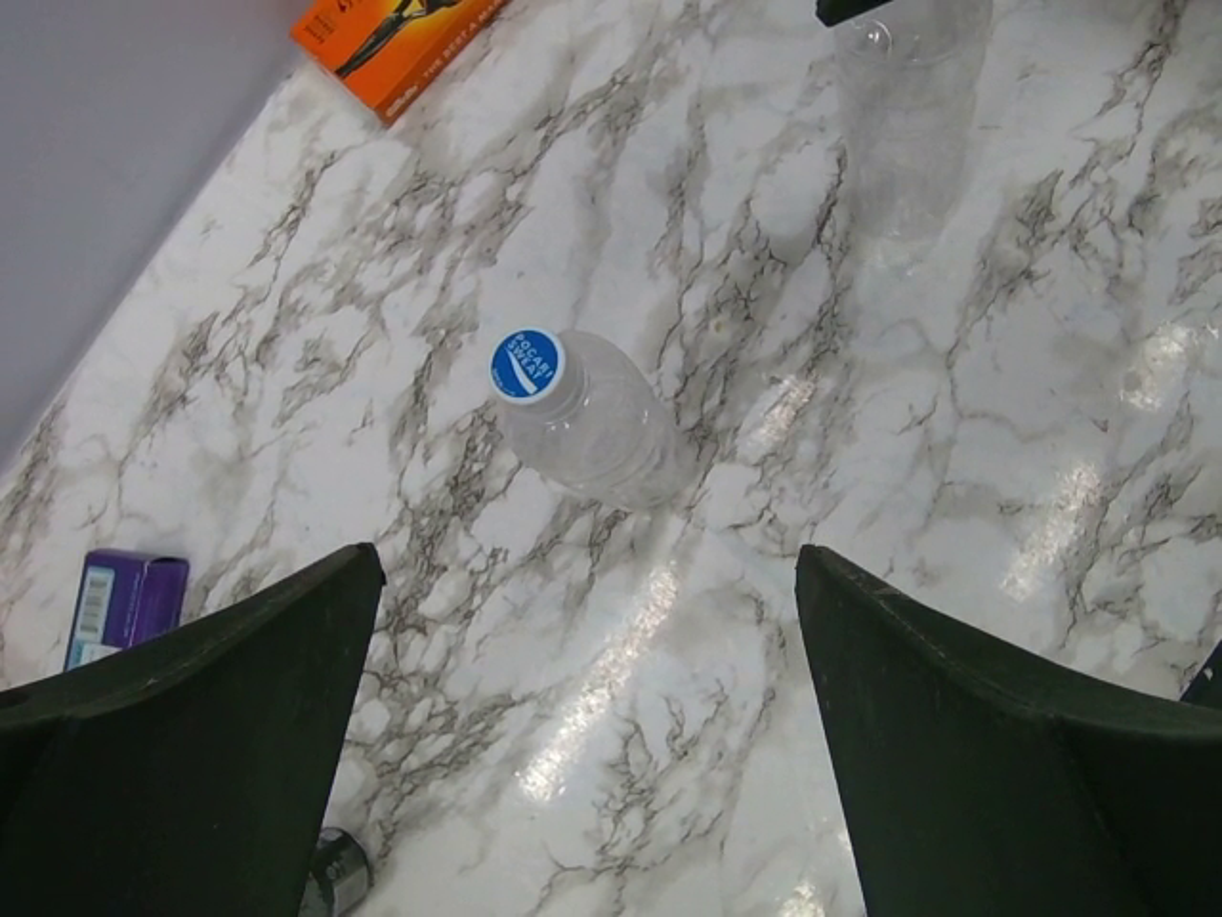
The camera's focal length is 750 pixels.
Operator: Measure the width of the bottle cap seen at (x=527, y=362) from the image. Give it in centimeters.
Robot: That'd be about 2.7 cm.
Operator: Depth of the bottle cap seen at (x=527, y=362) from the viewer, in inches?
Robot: Approximately 10.2 in.
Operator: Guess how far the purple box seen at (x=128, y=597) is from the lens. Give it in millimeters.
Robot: Approximately 473 mm.
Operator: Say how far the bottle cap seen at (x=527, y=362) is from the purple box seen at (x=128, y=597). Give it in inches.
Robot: Somewhere around 14.7 in.
